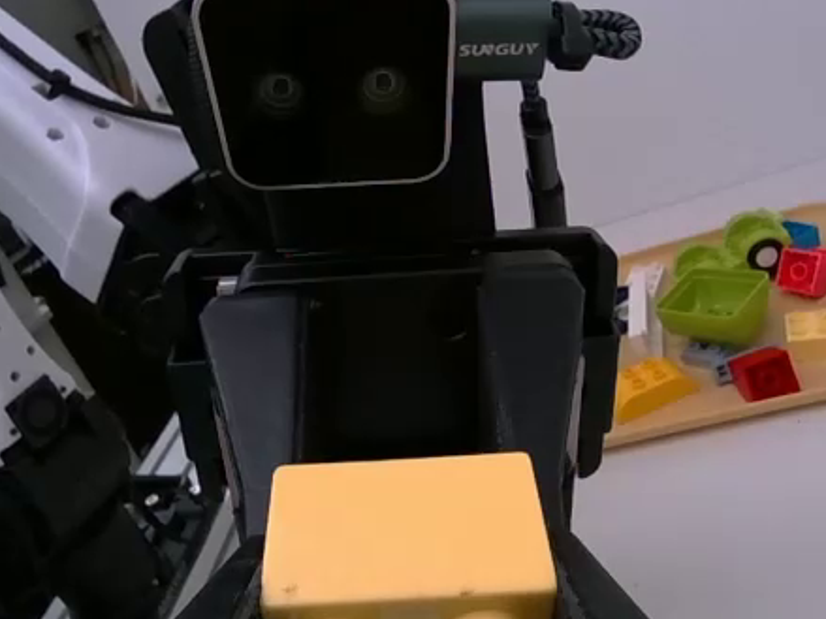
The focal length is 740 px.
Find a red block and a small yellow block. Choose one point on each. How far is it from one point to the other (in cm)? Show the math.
Red block: at (764, 373), depth ≈ 48.2 cm
Small yellow block: at (655, 382), depth ≈ 52.2 cm
Gap in the image plane ≈ 6.0 cm
Depth gap = 52.2 - 48.2 = 4.0 cm
Straight-line distance = √(gap in the image plane² + depth gap²) = √(6.0² + 4.0²) = 7.2 cm
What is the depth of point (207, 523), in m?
0.567
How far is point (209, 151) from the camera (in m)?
0.234
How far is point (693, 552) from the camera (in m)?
0.415
